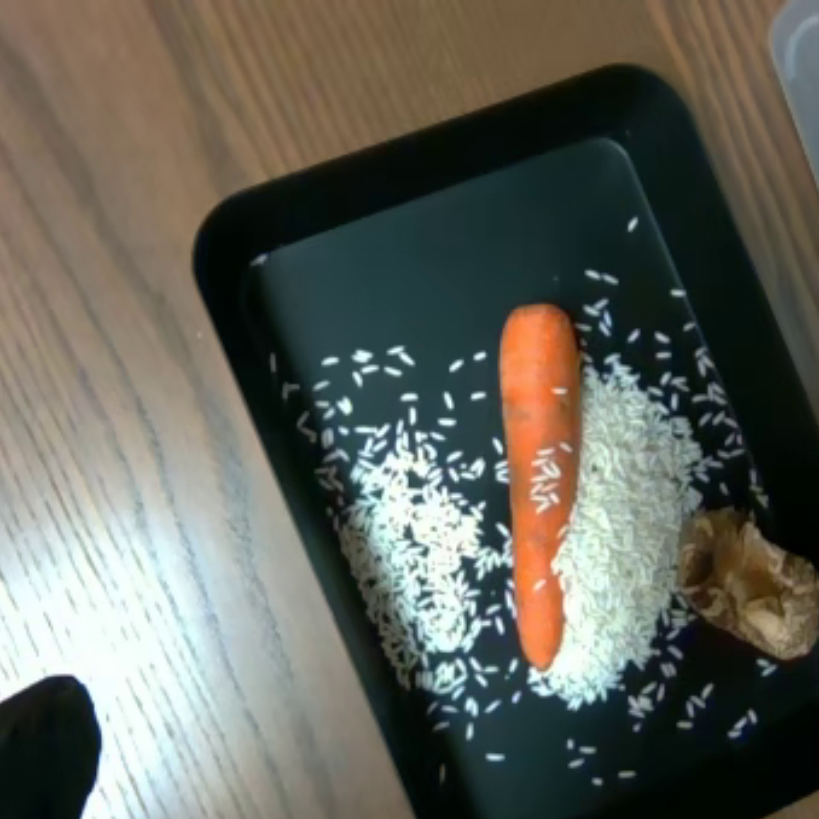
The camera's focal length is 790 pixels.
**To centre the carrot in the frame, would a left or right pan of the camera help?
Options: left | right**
right

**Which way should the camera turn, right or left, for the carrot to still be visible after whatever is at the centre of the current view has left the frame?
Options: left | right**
right

